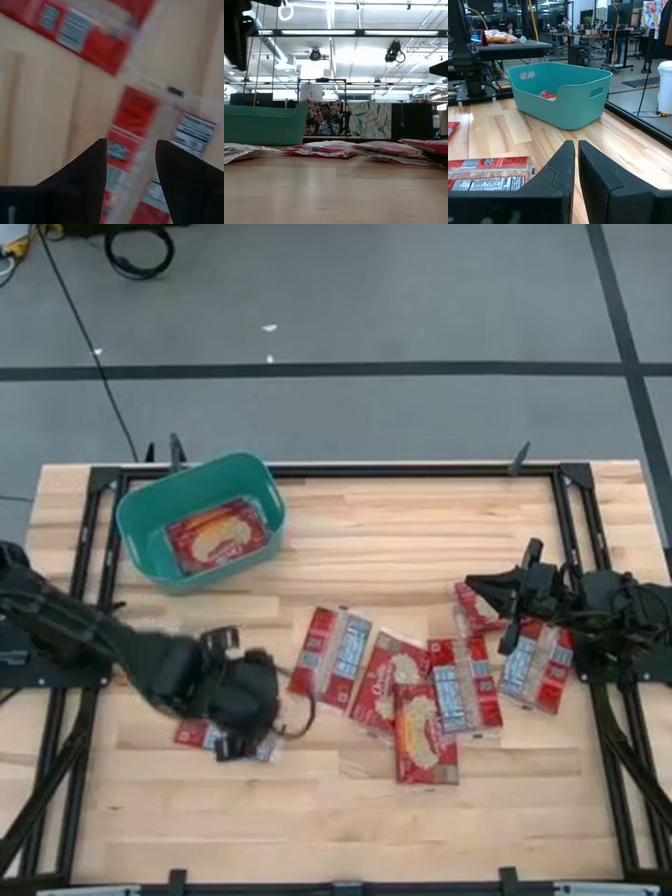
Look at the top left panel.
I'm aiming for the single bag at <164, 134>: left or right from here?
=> right
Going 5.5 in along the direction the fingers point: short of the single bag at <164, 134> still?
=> Nope
